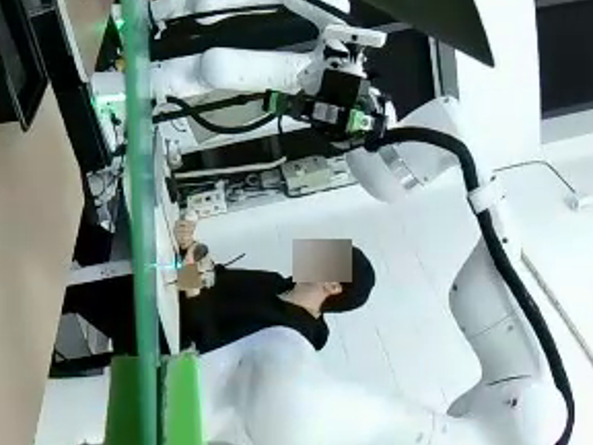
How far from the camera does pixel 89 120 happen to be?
177.4cm

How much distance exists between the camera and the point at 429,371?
11.593 ft

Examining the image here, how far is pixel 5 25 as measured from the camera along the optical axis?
678mm

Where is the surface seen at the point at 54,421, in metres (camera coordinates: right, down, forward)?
(-0.285, 0.243, 0.846)

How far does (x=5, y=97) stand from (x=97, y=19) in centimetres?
153.0

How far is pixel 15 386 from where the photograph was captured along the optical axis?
21.37 inches

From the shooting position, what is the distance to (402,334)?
3775mm

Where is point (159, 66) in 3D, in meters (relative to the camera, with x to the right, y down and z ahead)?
(-0.351, -0.406, 1.895)

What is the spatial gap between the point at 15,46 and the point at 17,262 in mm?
236

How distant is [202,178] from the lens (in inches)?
203.23

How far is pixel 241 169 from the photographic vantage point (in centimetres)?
511.4

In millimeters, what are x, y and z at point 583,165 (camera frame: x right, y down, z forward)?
(1774, -329, 4361)

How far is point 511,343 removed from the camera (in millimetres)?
964

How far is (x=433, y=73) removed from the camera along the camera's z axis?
15.518 feet
